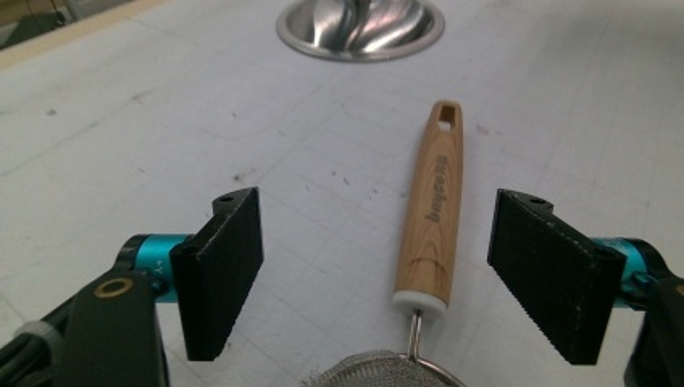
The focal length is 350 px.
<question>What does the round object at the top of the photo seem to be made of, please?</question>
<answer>Shiny metal, likely stainless steel.</answer>
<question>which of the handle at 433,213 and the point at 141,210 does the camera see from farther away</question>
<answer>The point at 141,210.</answer>
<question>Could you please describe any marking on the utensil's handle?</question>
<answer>It has dark lettering printed along its length.</answer>
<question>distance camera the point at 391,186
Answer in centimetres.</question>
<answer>18.7 cm.</answer>
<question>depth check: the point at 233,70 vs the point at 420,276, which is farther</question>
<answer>The point at 233,70.</answer>
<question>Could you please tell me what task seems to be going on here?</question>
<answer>The gripper seems to be getting ready to pick up a strainer.</answer>
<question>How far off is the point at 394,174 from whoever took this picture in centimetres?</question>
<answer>19.2 cm.</answer>
